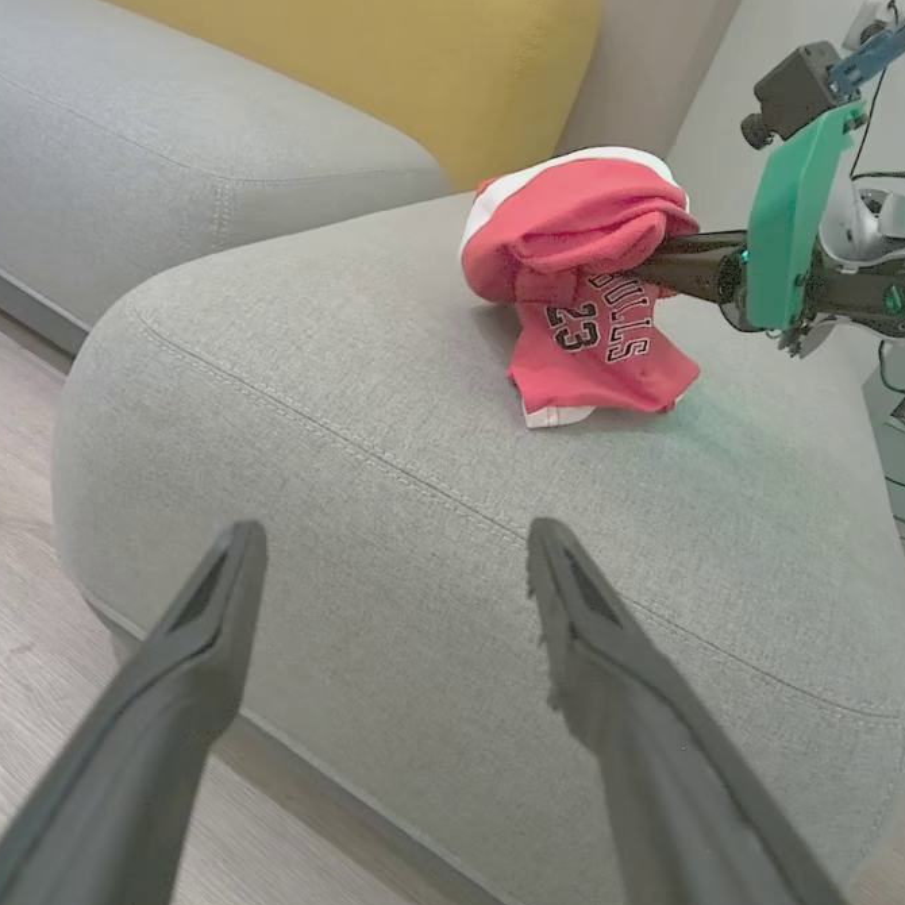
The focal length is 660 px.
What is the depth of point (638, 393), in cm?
39.6
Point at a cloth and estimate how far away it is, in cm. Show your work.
Position in the image: (570, 219)
Opposite edges: (567, 154), (600, 406)
Apparent span = √((600 − 567)² + (406 − 154)²) = 254 px
Physical span ≈ 15.0 cm
Distance = focal length × physical span / apparent span = 660 × 15.0 / 254 = 39.0 cm
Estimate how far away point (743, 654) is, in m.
0.317
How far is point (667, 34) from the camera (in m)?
1.129
